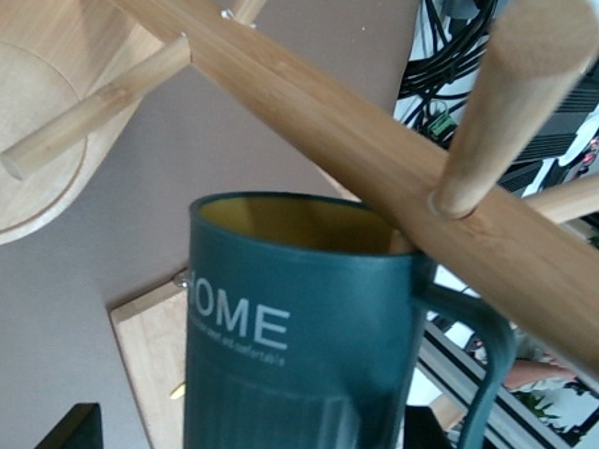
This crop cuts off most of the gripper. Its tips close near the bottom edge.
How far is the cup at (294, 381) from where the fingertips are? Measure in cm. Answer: My estimate: 3.5 cm.
